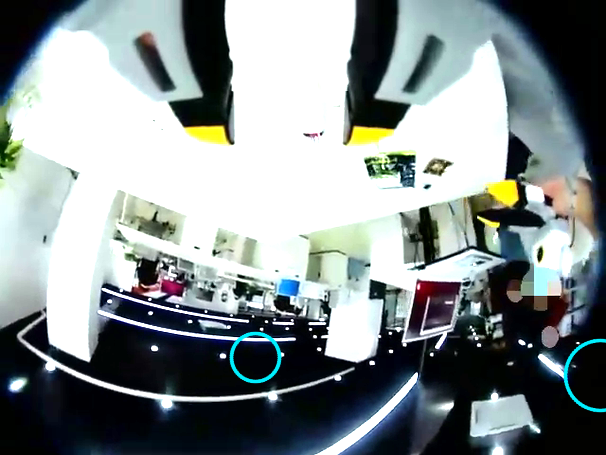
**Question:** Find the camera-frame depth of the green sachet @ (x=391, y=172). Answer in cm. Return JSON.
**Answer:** {"value_cm": 42}

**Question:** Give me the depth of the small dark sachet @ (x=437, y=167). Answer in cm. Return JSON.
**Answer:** {"value_cm": 36}

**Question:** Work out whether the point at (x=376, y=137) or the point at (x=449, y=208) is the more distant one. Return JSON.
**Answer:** {"value": "point at (x=449, y=208)"}

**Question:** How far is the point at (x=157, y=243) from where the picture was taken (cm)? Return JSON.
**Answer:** {"value_cm": 209}

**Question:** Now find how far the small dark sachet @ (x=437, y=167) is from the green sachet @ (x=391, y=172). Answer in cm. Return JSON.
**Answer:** {"value_cm": 12}

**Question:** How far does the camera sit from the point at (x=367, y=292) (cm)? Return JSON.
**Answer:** {"value_cm": 445}

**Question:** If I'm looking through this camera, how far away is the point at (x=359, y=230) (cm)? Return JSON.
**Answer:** {"value_cm": 284}

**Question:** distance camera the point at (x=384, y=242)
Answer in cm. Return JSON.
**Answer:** {"value_cm": 208}

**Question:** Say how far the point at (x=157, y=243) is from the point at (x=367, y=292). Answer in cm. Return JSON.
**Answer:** {"value_cm": 445}

